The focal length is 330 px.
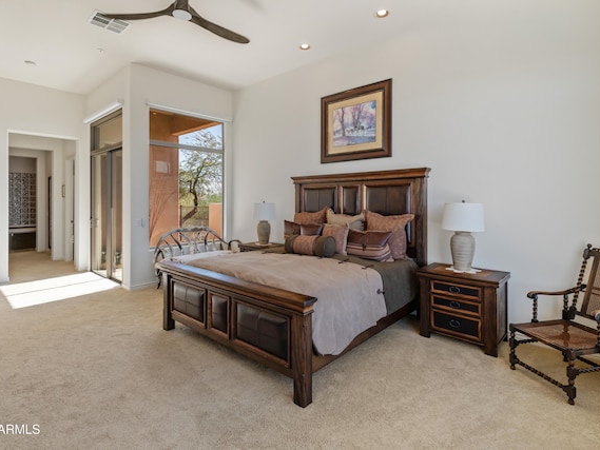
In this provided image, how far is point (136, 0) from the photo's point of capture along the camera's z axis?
10.9 ft

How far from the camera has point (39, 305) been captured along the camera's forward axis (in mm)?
4190

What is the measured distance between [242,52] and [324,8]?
1.47m

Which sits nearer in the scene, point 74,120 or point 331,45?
point 331,45

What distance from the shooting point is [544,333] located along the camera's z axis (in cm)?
241

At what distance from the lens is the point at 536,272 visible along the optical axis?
10.1 feet

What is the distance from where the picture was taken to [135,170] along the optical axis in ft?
16.0

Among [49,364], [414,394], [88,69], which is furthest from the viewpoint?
[88,69]

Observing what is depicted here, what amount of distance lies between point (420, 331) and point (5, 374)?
3502 millimetres

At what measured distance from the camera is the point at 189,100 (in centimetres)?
542

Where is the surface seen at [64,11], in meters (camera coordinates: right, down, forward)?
(-2.52, -2.30, 3.53)

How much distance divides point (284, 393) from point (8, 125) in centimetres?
635

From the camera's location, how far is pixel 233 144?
6077 millimetres

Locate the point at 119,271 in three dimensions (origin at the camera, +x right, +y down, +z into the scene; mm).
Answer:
(-3023, 778, 5524)

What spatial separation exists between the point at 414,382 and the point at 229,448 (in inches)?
54.7

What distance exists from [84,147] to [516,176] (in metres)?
6.95

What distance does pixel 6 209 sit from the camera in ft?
18.0

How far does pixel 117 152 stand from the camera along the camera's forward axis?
18.1 ft

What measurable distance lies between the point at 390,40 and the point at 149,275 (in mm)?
4728

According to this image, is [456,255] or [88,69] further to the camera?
[88,69]

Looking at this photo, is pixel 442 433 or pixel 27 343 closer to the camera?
pixel 442 433

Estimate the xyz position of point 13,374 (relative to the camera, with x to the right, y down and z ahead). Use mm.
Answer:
(-2152, 1124, 2476)

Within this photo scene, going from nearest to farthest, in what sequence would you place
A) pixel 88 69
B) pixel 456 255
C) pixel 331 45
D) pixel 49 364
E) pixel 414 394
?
pixel 414 394
pixel 49 364
pixel 456 255
pixel 331 45
pixel 88 69
